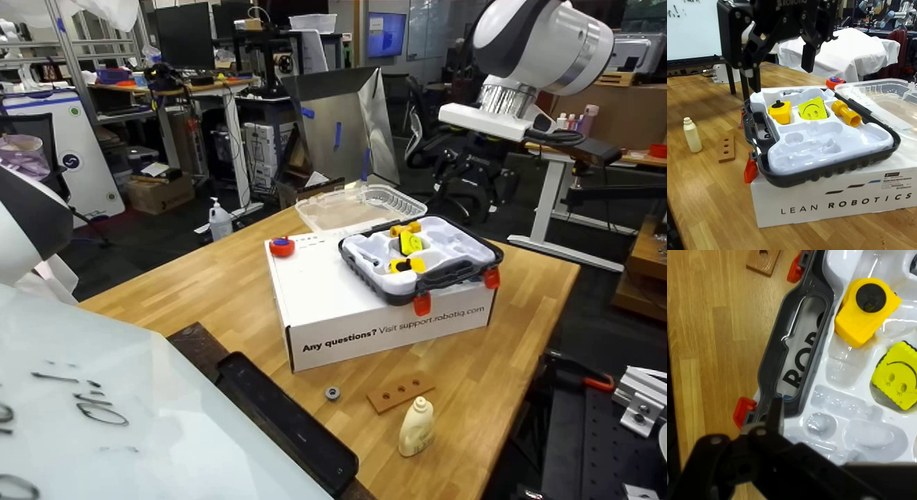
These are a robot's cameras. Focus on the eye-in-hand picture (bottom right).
The camera sees the black knob near [871, 298] at a depth of 9.8 in.
The real width of the black knob near [871, 298] is roughly 1.2 in.
Measured from the camera, the white moulded tray near [842, 373] is 10.1 in away.
Taking depth into account, the white moulded tray near [842, 373] and the black knob near [871, 298] are 3.1 in apart.
